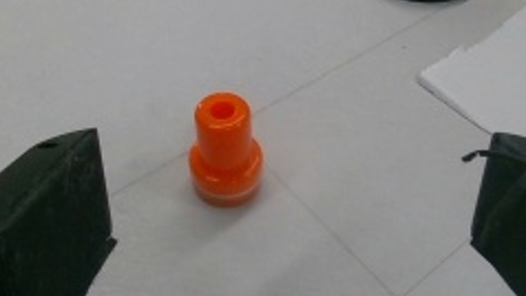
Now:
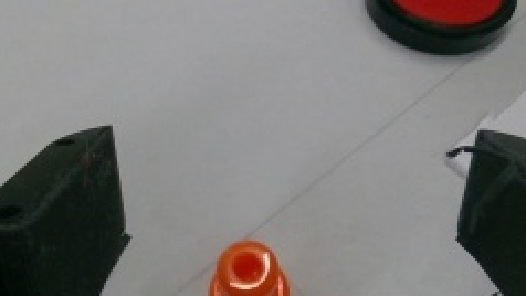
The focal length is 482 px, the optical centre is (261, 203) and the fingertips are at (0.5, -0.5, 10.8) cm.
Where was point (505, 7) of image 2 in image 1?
out of view
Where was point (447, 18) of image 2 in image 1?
out of view
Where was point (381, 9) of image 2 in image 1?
out of view
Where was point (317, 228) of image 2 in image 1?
[294, 124]
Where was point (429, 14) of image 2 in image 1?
out of view
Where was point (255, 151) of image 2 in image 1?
[243, 64]
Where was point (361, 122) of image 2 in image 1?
[342, 48]
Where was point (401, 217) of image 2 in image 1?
[373, 121]
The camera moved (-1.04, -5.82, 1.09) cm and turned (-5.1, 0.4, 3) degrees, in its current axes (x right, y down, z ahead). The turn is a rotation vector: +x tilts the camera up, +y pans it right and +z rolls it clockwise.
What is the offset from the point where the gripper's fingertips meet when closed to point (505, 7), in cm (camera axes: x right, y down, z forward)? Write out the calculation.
In image 1: out of view, so can't triangulate
Depth by eye ≈ 21.6 cm
Right of the camera ≈ 11.1 cm
Down from the camera ≈ -8.9 cm
From the fingertips = (right, down, depth) − fingertips = (11.1, -8.9, 21.6) − (0.5, -0.5, 10.8) = (10.6, -8.4, 10.8) cm
Between the fingers? no
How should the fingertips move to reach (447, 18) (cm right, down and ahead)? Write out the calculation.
In image 1: out of view, so can't triangulate
Depth by eye ≈ 21.3 cm
Right of the camera = (x − centre x) × depth ÷ focal length = (447 − 261) × 21.3 ÷ 482 = 8.2 cm
Down from the camera = (y − centre y) × depth ÷ focal length = (18 − 203) × 21.3 ÷ 482 = -8.2 cm
From the fingertips = (right, down, depth) − fingertips = (8.2, -8.2, 21.3) − (0.5, -0.5, 10.8) = (7.7, -7.7, 10.5) cm
Between the fingers? no
